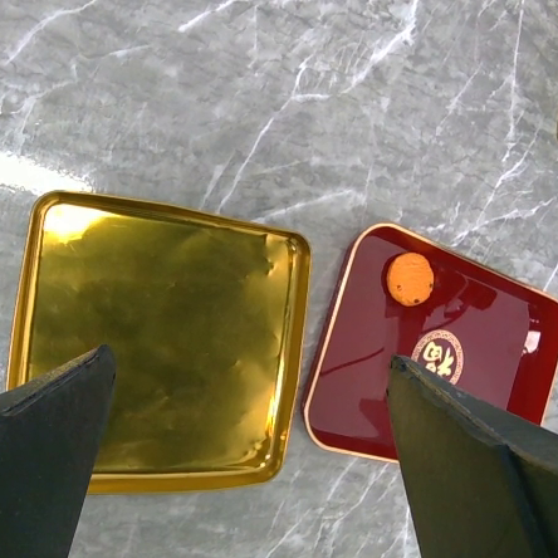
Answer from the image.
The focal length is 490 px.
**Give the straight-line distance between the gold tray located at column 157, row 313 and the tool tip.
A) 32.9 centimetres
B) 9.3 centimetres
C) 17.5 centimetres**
C

